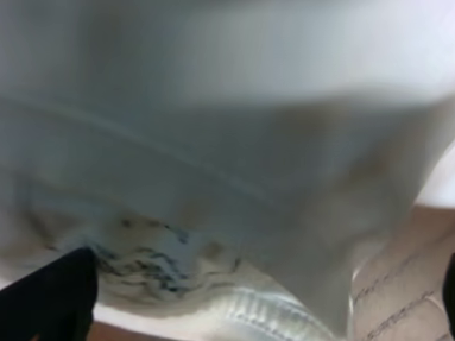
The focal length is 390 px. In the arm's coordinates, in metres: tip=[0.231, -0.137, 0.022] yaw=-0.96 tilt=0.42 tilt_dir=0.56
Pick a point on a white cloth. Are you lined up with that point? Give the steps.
White cloth: pixel (195, 98)
Going straight down, the gripper lands at: (267, 243)
Offset right in the image ≈ -0.024 m
Offset up in the image ≈ 0.050 m
Image right, in the arm's axes = (cos(yaw), sin(yaw)) = (cos(-0.96), sin(-0.96)) = (0.574, -0.819)
Image up, in the arm's axes = (-sin(yaw), cos(yaw)) = (0.819, 0.574)
Move = offset right × image right + offset up × image up = -0.024 × (0.574, -0.819) + 0.050 × (0.819, 0.574) = (0.027, 0.048) m
Goal = tip + move = (0.231, -0.137) + (0.027, 0.048) = (0.258, -0.089) m
Distance to move = √(0.027² + 0.048²) = 0.055 m
Lined up (within 0.02 m)? 0.055 ≥ 0.02, so no
